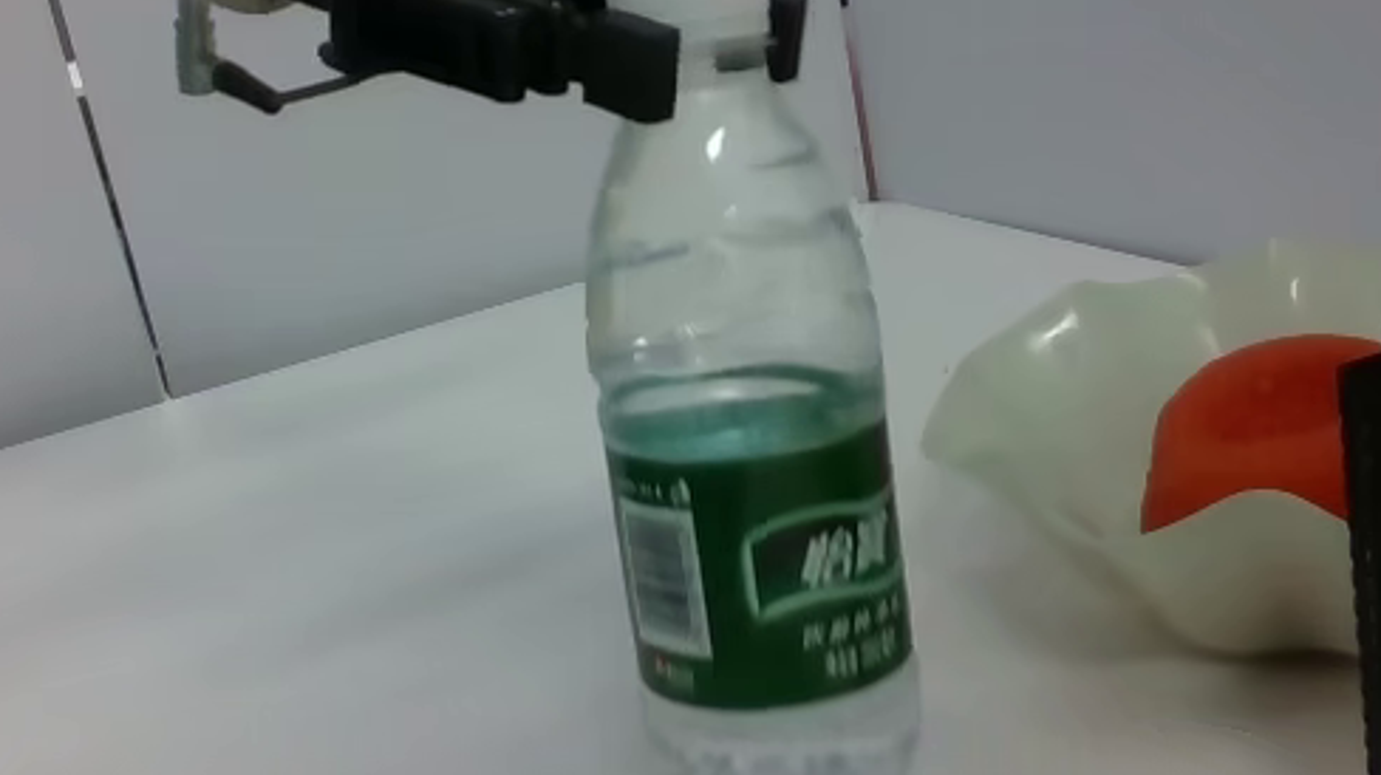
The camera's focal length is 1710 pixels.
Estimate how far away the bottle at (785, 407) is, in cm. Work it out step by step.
Actual size ≈ 5.8 cm
Edges: (603, 428), (884, 397)
Apparent size = sqrt((884 - 603)^2 + (428 - 397)^2) = 283 px
Depth = focal length * actual size / apparent size = 1710 * 5.8 / 283 = 35.0 cm
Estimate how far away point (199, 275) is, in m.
0.86
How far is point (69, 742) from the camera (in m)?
0.51
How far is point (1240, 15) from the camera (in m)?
0.68
